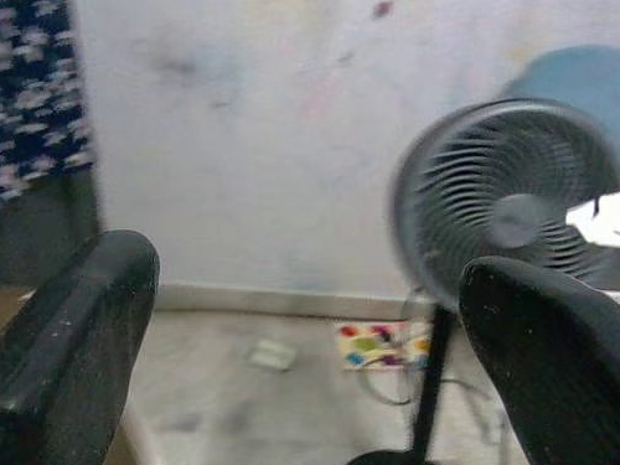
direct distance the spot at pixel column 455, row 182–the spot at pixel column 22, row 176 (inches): 31.4
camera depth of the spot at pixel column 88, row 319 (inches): 2.6
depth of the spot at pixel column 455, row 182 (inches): 22.5
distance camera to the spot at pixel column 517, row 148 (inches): 22.4
